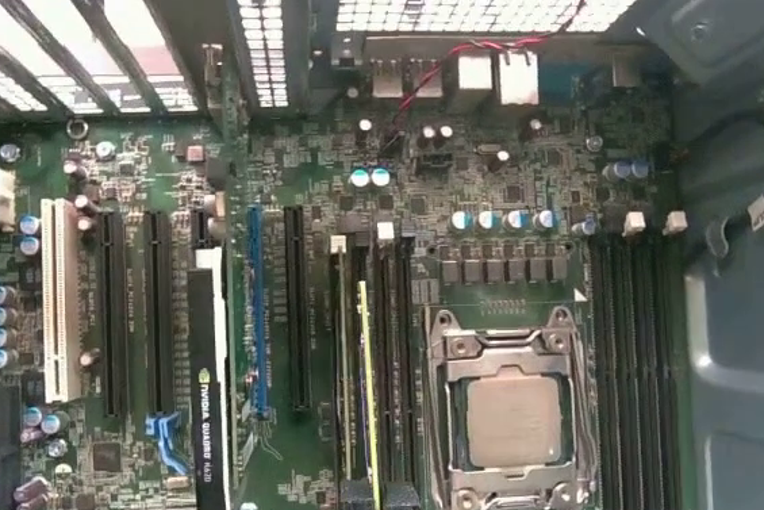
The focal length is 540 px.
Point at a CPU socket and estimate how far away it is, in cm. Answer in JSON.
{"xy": [509, 424], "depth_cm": 24.2}
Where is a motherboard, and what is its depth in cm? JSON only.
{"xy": [484, 252], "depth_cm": 25.0}
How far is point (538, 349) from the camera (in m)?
0.25
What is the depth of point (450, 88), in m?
0.23
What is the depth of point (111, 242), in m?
0.23
